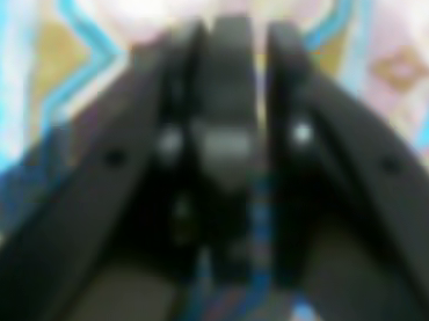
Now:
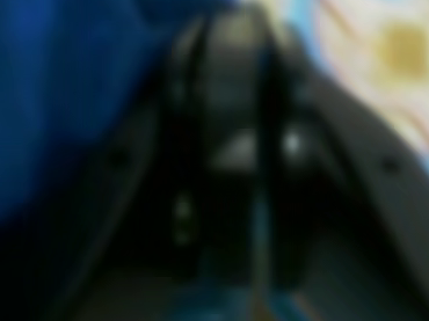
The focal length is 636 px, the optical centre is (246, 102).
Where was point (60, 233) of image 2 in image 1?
on the gripper
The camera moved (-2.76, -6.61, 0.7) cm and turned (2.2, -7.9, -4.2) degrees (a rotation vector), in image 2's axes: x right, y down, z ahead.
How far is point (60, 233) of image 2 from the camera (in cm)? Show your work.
Match in image 1: it moves with the camera, so can't triangulate
Estimated depth ≈ 7.1 cm
